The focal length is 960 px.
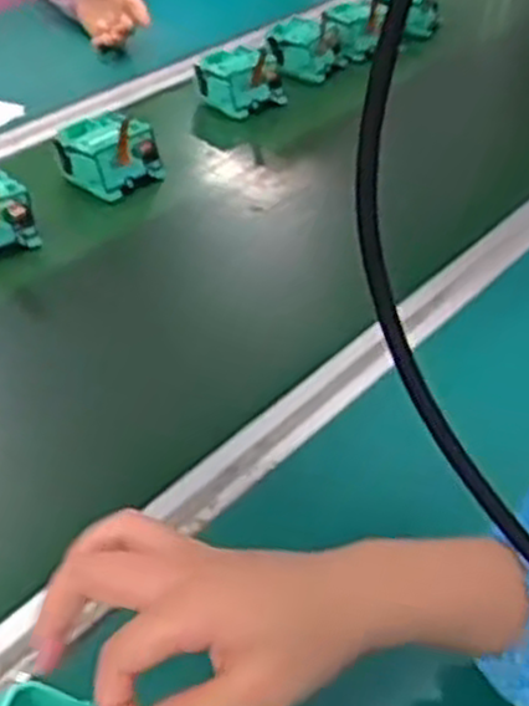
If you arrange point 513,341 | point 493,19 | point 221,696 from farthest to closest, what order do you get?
point 493,19 → point 513,341 → point 221,696

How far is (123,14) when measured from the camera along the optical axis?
109.8 cm

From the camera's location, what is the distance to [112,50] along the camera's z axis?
42.96 inches

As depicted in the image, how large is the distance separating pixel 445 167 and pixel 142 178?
20.68 inches

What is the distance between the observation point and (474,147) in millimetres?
1245

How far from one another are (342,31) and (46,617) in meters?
0.884

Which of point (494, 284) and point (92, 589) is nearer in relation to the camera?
point (92, 589)

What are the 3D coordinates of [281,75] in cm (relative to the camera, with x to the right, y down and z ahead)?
(1.6, -27.8, 101.6)

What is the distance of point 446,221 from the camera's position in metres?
1.309

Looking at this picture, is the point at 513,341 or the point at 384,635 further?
the point at 513,341

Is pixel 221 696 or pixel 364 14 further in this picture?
pixel 364 14

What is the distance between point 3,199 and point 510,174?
74.4 centimetres

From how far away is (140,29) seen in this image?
107.9cm

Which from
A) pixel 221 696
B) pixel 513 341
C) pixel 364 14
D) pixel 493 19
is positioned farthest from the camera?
pixel 493 19

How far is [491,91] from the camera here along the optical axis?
1189 mm

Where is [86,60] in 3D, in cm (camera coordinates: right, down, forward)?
(-20.1, -32.4, 111.7)

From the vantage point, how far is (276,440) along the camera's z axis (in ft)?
1.882

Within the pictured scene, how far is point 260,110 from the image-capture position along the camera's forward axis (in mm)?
994

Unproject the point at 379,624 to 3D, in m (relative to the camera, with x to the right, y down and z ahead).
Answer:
(0.043, 0.102, 0.351)

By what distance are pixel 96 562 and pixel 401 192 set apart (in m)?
0.993

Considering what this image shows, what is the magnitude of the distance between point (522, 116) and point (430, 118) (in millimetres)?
117

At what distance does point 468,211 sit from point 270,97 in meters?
0.409

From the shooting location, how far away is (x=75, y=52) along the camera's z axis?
1129mm
